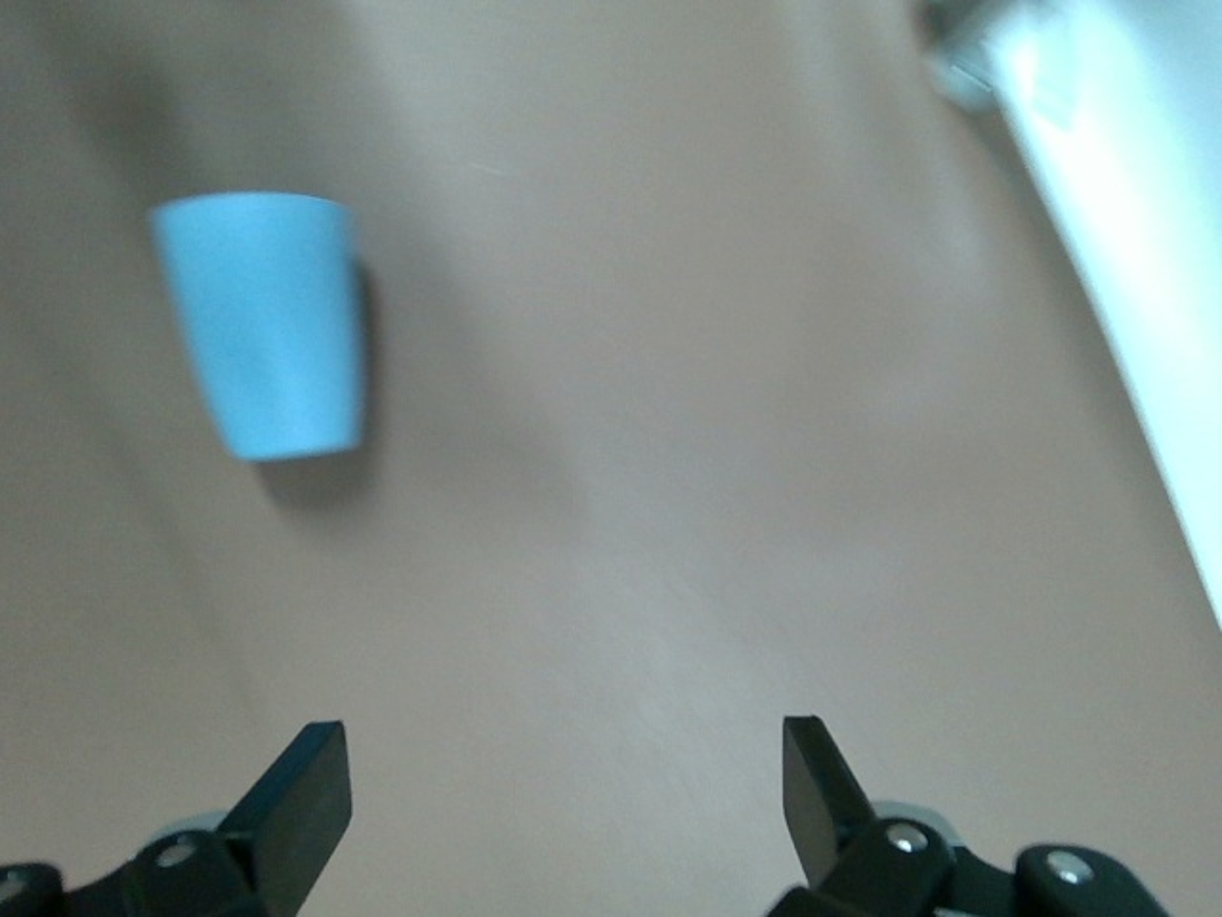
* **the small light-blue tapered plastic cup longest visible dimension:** 0.112 m
